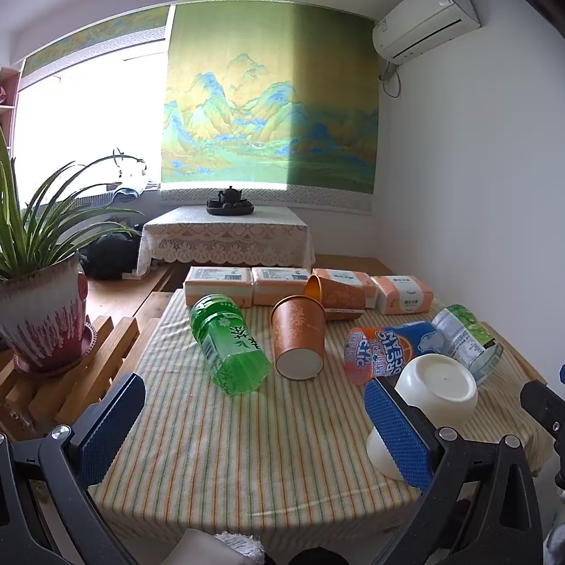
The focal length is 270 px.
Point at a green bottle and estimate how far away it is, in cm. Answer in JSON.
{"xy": [230, 343], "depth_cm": 26.1}
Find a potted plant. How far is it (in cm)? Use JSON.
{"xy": [32, 308], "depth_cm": 22.5}
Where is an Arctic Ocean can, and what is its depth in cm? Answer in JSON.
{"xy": [384, 350], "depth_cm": 26.0}
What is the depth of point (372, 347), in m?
0.259
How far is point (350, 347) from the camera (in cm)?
29.4
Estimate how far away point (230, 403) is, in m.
0.261
